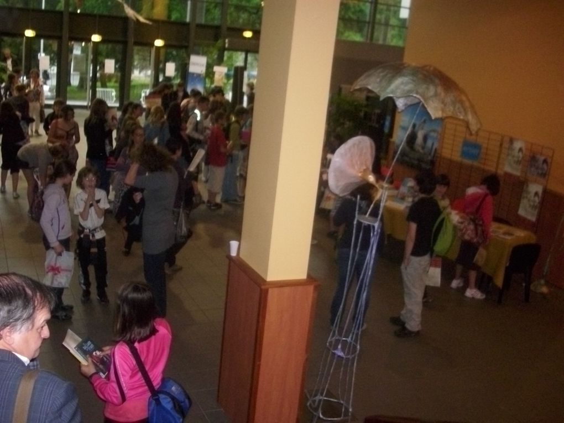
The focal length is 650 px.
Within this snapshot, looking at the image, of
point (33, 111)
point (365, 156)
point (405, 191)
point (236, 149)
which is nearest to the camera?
point (365, 156)

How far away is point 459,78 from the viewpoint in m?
10.4

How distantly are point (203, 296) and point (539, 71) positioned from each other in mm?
5467

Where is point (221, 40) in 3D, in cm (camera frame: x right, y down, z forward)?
(-194, -549, 2069)

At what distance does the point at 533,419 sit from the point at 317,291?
2.31 meters

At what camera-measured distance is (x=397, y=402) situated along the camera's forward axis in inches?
204

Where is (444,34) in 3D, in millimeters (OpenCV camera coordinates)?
(2737, -2983, 10859)

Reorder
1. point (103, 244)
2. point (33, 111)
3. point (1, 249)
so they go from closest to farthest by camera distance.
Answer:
point (103, 244), point (1, 249), point (33, 111)

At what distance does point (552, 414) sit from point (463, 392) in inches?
28.1

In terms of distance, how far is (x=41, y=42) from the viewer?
66.6ft

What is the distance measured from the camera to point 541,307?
773 cm

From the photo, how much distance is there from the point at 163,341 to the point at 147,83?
19961 millimetres

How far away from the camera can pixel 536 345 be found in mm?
6594

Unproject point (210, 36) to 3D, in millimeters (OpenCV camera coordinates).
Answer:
(-2400, -5856, 21656)

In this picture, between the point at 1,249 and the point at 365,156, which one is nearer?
the point at 365,156

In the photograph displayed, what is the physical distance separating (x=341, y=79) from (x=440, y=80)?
11301 mm

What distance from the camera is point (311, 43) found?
12.3 feet

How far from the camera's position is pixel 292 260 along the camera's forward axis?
4148 mm

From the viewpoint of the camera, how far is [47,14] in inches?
772

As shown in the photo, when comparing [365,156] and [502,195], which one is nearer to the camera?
[365,156]

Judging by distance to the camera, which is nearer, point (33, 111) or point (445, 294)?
point (445, 294)

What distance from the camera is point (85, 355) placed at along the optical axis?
323cm

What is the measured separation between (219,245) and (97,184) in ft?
8.88
